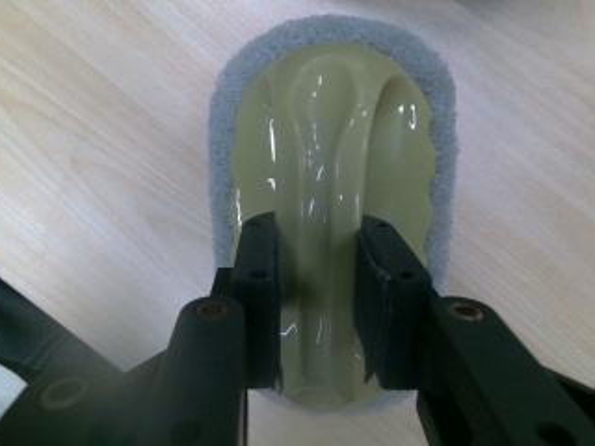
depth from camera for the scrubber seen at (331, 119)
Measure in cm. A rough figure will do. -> 10 cm.
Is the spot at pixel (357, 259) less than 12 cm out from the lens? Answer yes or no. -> Yes
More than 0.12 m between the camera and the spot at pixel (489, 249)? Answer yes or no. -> Yes
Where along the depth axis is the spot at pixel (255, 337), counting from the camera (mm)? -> Close to 77 mm.
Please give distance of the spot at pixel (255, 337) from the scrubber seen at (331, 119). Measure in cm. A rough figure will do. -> 5 cm
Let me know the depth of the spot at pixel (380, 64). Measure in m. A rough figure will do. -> Around 0.11 m.
